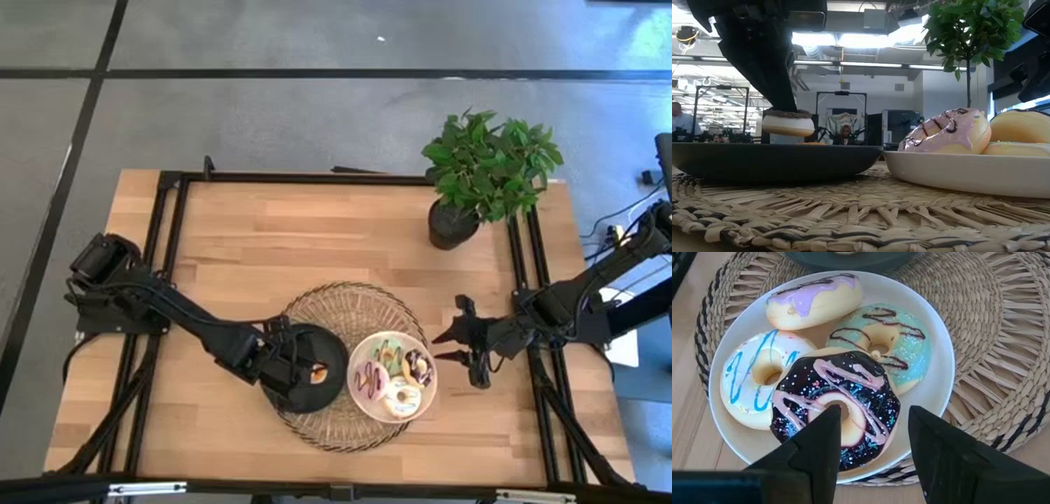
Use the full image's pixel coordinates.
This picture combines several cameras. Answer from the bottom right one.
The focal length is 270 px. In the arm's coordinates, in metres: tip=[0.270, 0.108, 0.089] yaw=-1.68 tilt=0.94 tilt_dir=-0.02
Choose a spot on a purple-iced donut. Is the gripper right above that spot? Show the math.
Purple-iced donut: pixel (815, 301)
Spot straight below the gripper: (881, 467)
Offset right in the image ≈ -0.042 m
Offset up in the image ≈ 0.114 m
Image right, in the arm's axes = (cos(yaw), sin(yaw)) = (cos(-1.68), sin(-1.68)) = (-0.109, -0.994)
Image up, in the arm's axes = (-sin(yaw), cos(yaw)) = (0.994, -0.109)
Move = offset right * image right + offset up * image up = -0.042 * (-0.109, -0.994) + 0.114 * (0.994, -0.109) = (0.118, 0.029) m
Goal = tip + move = (0.270, 0.108) + (0.118, 0.029) = (0.388, 0.137) m
Length of the move = sqrt(0.118^2 + 0.029^2) = 0.122 m
Lined up (within 0.02 m)? 0.122 >= 0.02, so no
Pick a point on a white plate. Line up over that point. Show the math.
White plate: pixel (734, 432)
Spot straight below the gripper: (881, 467)
Offset right in the image ≈ -0.101 m
Offset up in the image ≈ 0.026 m
Image right, in the arm's axes = (cos(yaw), sin(yaw)) = (cos(-1.68), sin(-1.68)) = (-0.109, -0.994)
Image up, in the arm's axes = (-sin(yaw), cos(yaw)) = (0.994, -0.109)
Move = offset right * image right + offset up * image up = -0.101 * (-0.109, -0.994) + 0.026 * (0.994, -0.109) = (0.037, 0.098) m
Goal = tip + move = (0.270, 0.108) + (0.037, 0.098) = (0.307, 0.206) m
Length of the move = sqrt(0.037^2 + 0.098^2) = 0.105 m
Already lined up (within 0.02 m)? 0.105 >= 0.02, so no
